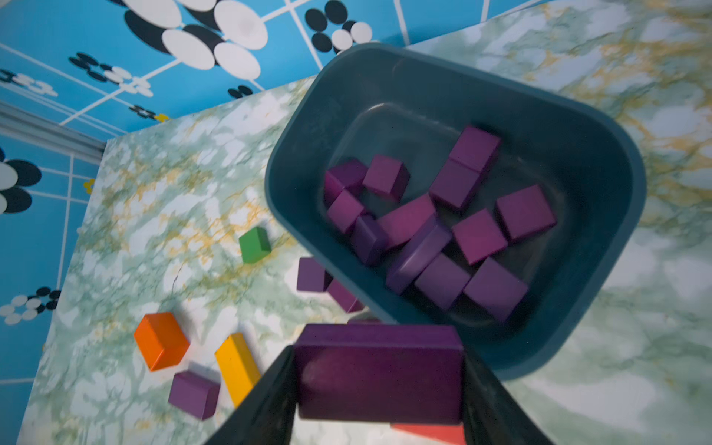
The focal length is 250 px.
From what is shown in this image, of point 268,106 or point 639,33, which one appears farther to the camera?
point 268,106

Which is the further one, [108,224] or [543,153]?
[108,224]

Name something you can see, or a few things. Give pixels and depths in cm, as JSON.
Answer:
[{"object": "storage bin", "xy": [578, 154], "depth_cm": 16.3}, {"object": "purple brick", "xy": [379, 369], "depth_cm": 8.2}]

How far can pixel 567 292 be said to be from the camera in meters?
0.14

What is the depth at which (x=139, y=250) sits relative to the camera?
0.37 m

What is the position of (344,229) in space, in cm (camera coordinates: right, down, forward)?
(-2.2, 1.0, 22.2)

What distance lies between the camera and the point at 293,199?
241 mm

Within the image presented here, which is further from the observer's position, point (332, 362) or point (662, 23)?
point (662, 23)

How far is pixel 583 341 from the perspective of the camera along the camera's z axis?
0.17 m

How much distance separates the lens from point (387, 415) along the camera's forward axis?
85mm

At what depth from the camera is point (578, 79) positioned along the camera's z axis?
0.21 meters

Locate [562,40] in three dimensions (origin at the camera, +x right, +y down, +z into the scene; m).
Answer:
(0.173, -0.149, 0.223)

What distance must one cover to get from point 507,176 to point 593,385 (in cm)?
14.7

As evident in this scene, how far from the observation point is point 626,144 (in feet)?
0.44

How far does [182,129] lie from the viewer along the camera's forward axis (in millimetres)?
405

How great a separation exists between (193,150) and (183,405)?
1.037 ft

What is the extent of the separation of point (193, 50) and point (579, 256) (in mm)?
454

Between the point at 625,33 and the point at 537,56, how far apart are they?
63 mm
